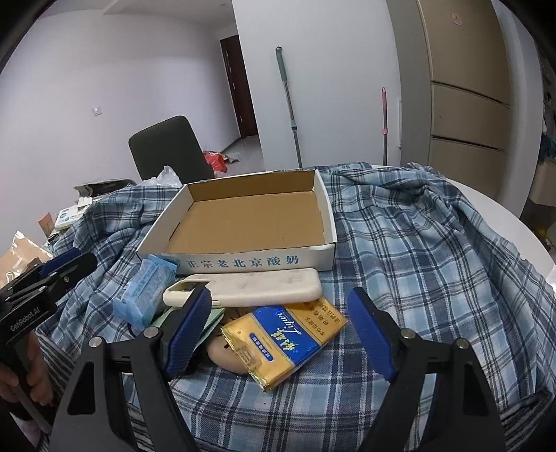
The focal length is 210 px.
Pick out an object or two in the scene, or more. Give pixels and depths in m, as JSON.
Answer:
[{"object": "cream phone case", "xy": [253, 286], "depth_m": 0.179}, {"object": "blue plaid cloth", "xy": [434, 250], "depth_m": 0.213}, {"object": "open cardboard box", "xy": [253, 222], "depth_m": 0.313}, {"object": "gold-and-blue packet", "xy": [284, 339], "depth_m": 0.141}]

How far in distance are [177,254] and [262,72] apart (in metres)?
1.308

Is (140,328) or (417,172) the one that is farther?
(417,172)

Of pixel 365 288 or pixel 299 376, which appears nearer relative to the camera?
pixel 299 376

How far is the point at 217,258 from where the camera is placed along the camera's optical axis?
0.717ft

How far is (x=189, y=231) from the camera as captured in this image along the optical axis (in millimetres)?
318

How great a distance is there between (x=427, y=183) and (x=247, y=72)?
1306 millimetres

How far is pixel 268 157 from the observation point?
4.670 ft

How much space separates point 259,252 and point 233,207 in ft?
0.541

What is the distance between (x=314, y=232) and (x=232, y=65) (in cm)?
421.8

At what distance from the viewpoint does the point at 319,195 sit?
1.033ft

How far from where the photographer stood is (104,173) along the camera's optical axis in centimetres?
130.6

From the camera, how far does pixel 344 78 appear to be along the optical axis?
980 millimetres

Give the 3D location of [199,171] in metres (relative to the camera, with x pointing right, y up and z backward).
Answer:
(-0.439, 0.342, -1.124)

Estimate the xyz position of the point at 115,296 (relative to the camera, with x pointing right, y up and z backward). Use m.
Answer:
(-0.234, -0.093, -0.234)

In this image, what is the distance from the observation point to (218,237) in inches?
11.71

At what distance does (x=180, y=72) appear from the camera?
200.3cm

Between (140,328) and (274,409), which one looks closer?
(274,409)
